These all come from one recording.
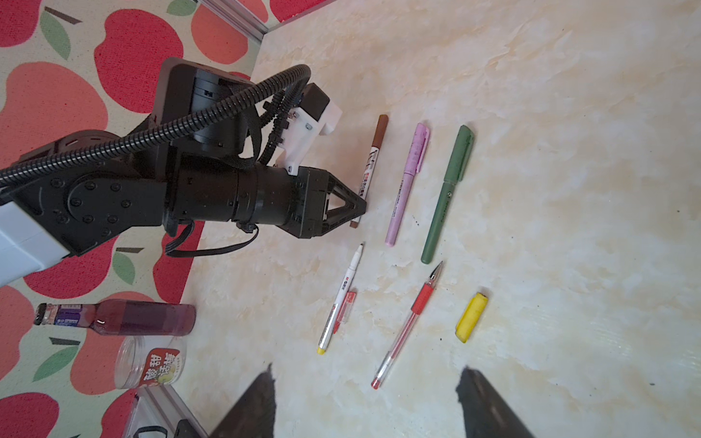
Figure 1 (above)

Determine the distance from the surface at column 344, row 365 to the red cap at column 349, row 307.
5.9cm
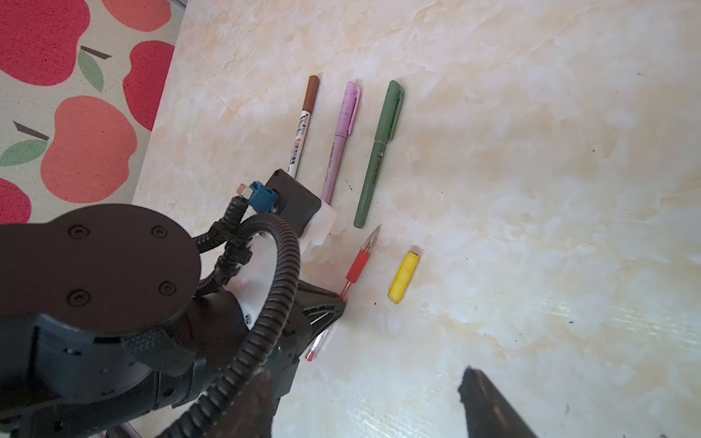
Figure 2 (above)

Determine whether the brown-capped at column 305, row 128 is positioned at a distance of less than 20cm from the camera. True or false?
False
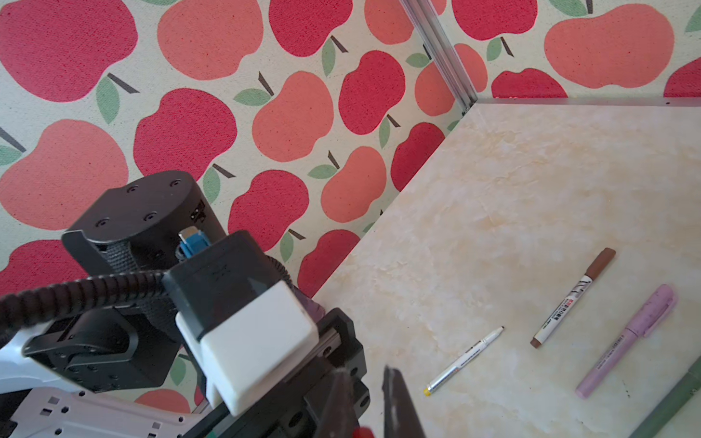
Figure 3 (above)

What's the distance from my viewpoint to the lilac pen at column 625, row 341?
31.4cm
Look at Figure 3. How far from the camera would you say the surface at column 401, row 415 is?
7.1cm
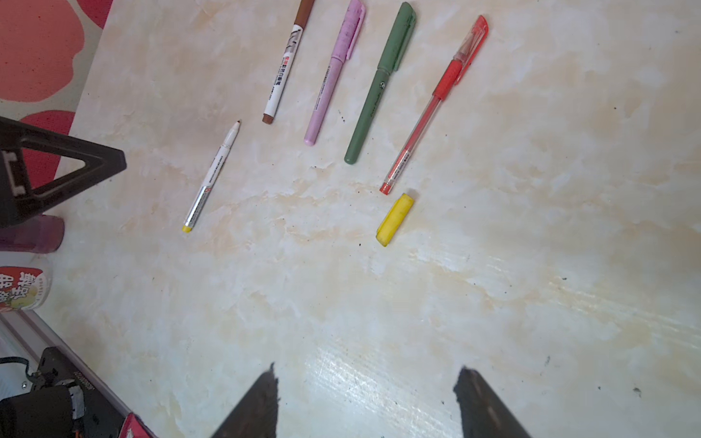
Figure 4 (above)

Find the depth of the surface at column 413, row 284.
25.0cm
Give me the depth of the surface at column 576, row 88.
21.2cm
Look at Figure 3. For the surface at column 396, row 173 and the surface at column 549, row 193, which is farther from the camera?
The surface at column 396, row 173
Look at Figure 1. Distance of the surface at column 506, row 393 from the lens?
25.9cm
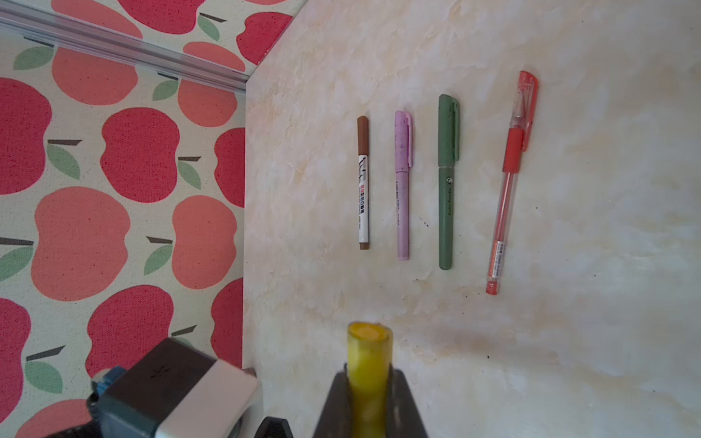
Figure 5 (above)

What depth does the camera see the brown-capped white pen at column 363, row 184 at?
36.4cm
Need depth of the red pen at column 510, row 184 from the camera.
22.6cm
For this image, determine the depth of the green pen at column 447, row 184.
26.7cm
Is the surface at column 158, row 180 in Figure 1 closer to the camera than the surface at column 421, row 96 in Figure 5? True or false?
True
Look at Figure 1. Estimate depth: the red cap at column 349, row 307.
38.7cm
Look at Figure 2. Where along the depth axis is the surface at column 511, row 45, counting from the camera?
25.8cm
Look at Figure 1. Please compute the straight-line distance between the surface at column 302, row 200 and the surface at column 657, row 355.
28.9cm
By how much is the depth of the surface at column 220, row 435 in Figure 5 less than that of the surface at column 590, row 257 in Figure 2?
9.5cm
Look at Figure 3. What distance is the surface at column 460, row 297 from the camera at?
48.1cm
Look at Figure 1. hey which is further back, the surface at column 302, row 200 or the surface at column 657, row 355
The surface at column 302, row 200
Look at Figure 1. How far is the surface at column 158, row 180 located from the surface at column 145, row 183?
1.1cm
